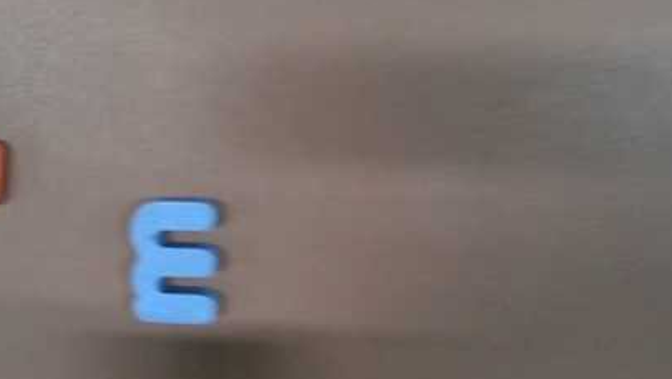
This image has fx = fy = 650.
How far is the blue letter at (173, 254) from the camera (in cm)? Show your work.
Real span ≈ 3.7 cm
Edges: (173, 199), (175, 322)
Apparent span = √((175 - 173)² + (322 - 199)²) = 123 px
Depth = focal length · real span / apparent span = 650 · 3.7 / 123 = 19.6 cm
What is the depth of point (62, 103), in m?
0.188
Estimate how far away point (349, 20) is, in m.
0.179
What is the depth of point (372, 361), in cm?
19.8
